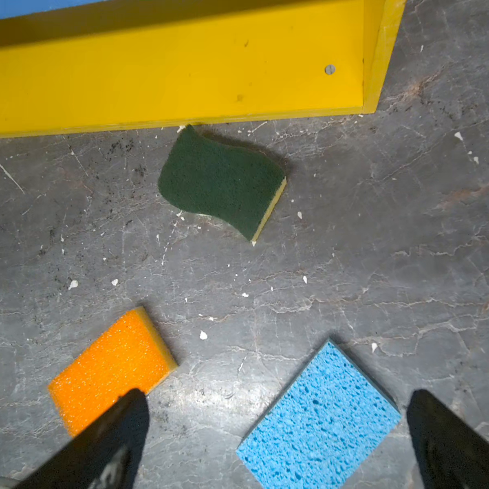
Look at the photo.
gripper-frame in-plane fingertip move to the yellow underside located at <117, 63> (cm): left: 17.4 / up: 11.9
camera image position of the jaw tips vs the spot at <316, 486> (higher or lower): higher
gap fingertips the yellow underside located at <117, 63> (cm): 36.4
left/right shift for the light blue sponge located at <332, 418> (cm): right: 4.6
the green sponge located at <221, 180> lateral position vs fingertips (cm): left: 5.0
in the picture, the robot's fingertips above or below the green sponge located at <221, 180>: below
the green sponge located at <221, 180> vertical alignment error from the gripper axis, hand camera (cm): up: 2.3
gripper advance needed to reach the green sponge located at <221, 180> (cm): 18.8
